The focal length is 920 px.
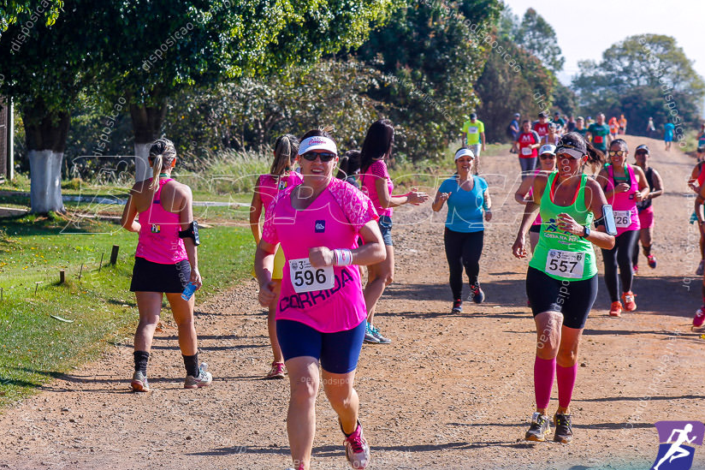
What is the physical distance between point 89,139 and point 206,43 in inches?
654

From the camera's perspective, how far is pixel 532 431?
20.9ft

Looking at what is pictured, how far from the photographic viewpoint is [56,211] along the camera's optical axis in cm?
1934

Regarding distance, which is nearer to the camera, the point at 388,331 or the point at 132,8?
the point at 388,331

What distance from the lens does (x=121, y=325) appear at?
1037 centimetres

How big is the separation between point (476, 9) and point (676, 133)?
24.2 meters

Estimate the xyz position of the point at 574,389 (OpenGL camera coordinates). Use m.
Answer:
(1.88, -1.31, -7.82)

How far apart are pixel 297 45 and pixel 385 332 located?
10746 mm

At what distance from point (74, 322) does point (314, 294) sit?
5.62m

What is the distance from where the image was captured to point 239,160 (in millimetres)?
26313

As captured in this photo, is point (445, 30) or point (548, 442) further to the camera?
point (445, 30)

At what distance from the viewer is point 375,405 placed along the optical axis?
24.0 ft

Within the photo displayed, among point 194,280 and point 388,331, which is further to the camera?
point 388,331

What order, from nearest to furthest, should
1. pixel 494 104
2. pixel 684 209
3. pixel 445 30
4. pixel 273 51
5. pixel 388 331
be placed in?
pixel 388 331
pixel 273 51
pixel 684 209
pixel 445 30
pixel 494 104

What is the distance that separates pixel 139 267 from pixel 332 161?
9.52ft

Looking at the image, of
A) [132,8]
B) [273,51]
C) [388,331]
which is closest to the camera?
[388,331]

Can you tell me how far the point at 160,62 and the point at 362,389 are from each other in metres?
10.2

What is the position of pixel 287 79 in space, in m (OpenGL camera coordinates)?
(-1.78, 4.29, -25.15)

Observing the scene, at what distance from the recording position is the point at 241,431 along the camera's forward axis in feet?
21.9

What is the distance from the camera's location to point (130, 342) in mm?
9611

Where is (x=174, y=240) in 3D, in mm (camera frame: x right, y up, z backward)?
(-1477, -50, -7547)

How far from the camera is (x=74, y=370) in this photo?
27.4 ft

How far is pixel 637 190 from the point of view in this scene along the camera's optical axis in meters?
11.5
